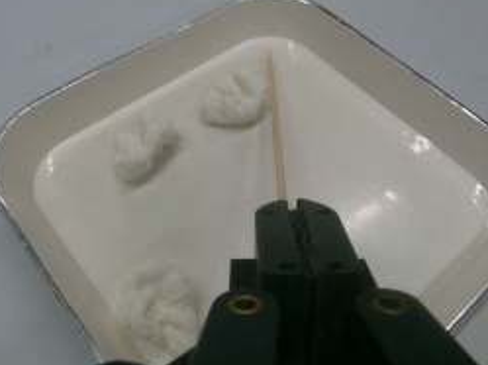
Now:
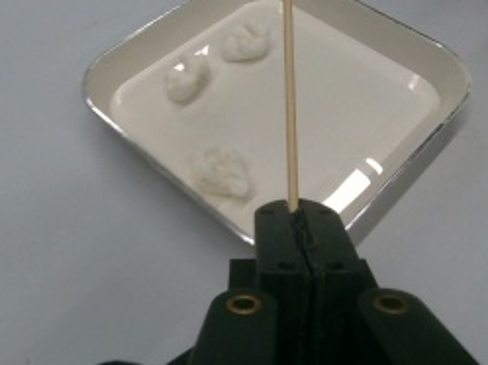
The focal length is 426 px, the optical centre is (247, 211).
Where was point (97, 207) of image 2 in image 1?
out of view
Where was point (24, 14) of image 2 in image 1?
out of view
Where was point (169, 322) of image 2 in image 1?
out of view
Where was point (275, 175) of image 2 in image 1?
hidden
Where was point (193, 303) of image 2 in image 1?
out of view
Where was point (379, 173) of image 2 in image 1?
hidden
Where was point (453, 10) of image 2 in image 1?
out of view
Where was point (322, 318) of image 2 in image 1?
on the gripper
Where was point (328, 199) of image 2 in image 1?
out of view
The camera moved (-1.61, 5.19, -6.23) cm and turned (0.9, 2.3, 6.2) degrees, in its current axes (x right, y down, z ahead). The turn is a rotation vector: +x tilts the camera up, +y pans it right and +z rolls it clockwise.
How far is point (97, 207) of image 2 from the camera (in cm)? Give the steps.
Match in image 1: out of view, so can't triangulate
Depth by eye ≈ 18.8 cm
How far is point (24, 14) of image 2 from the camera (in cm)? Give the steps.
Match in image 1: out of view, so can't triangulate
Depth by eye ≈ 25.7 cm
